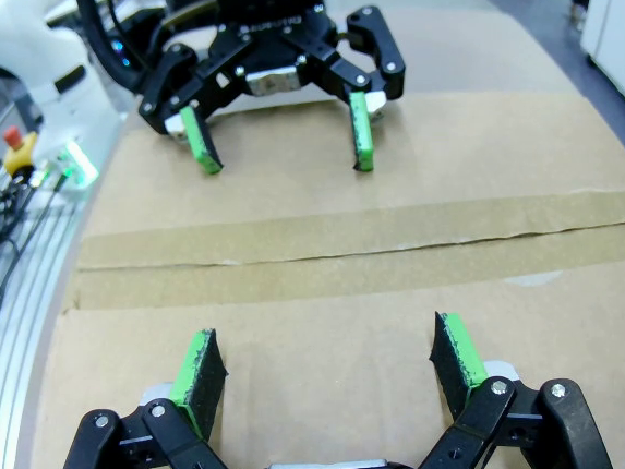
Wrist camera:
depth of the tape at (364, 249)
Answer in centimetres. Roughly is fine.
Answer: That's 18 cm.
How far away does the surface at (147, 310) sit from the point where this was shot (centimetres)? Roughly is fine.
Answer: Its depth is about 17 cm.
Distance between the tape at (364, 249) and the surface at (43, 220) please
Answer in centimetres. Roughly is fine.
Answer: Around 61 cm, point to point.
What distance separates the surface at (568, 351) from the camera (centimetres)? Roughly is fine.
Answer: Maybe 14 cm.
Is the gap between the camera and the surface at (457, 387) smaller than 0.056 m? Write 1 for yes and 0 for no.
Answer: 0
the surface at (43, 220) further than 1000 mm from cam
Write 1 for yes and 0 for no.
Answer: 0
